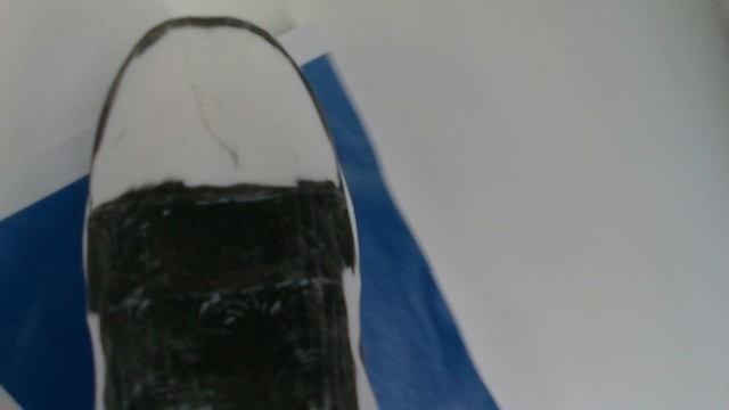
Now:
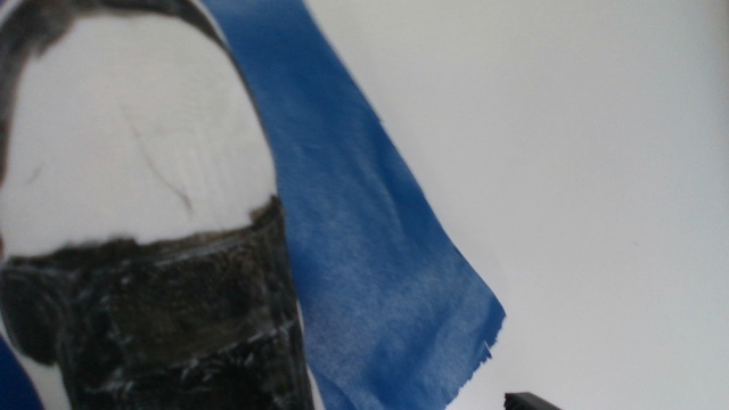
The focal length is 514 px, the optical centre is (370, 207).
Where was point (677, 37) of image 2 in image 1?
out of view
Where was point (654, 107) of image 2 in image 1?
out of view
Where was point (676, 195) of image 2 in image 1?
out of view
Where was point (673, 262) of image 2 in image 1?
out of view
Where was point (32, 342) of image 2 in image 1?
on the gripper
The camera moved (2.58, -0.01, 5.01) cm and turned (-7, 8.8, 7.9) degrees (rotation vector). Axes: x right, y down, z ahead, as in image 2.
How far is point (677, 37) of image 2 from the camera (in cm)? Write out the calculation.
Match in image 1: out of view, so can't triangulate
Depth by eye ≈ 18.1 cm
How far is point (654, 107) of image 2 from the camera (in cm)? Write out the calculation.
Match in image 1: out of view, so can't triangulate
Depth by eye ≈ 18.7 cm
